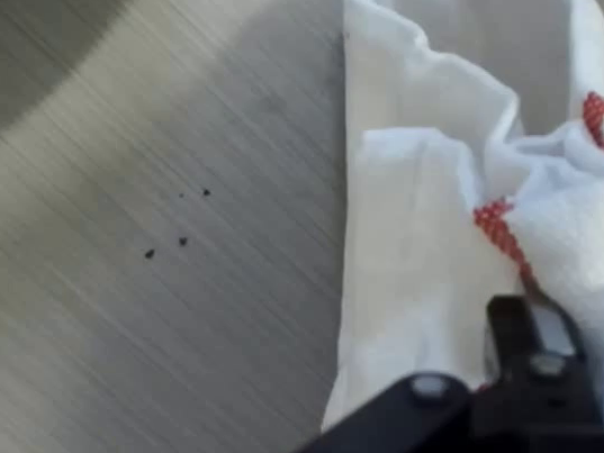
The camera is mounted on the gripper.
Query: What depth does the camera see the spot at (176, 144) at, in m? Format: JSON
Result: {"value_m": 0.304}
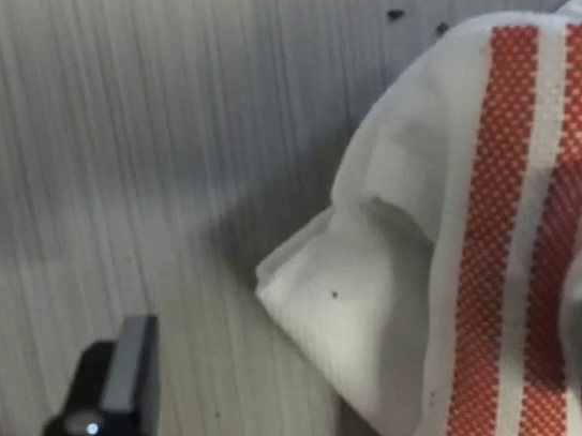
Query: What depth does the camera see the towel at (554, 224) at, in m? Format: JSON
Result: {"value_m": 0.150}
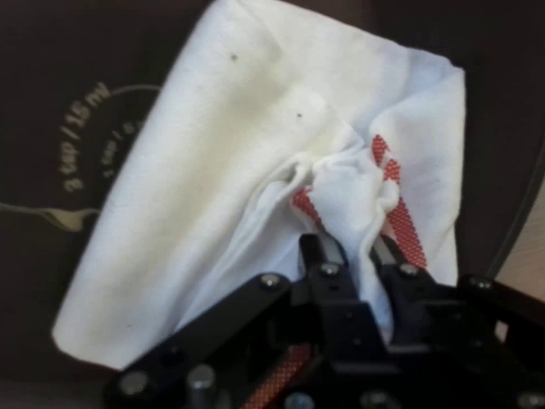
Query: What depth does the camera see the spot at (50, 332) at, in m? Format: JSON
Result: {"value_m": 0.183}
